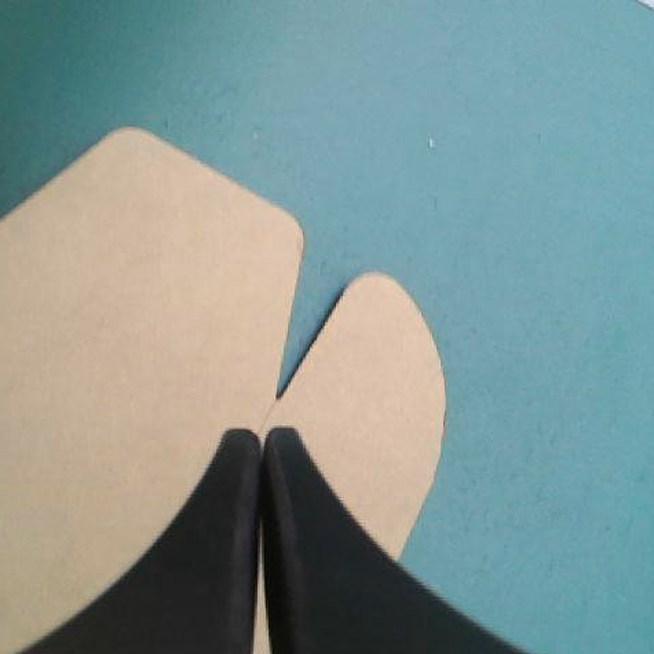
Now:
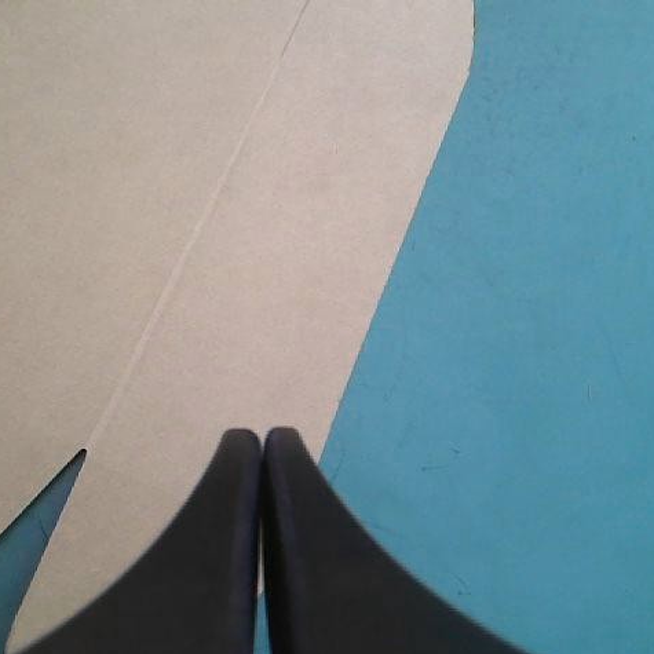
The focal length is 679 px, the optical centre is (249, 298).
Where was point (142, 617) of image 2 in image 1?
on the gripper
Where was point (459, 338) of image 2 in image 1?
out of view
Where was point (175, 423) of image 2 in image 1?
out of view
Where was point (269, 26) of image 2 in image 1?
hidden
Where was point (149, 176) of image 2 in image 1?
hidden
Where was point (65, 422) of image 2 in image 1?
out of view
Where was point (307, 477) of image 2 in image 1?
on the gripper
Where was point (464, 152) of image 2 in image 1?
[436, 556]
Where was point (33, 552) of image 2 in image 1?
out of view
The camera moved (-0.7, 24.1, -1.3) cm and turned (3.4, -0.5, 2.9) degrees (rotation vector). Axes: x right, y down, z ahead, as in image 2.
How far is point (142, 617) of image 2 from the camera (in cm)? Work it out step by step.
Match in image 1: it moves with the camera, so can't triangulate
Estimated depth ≈ 6.7 cm
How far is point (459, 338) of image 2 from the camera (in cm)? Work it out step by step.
Match in image 1: out of view, so can't triangulate
Estimated depth ≈ 35.2 cm
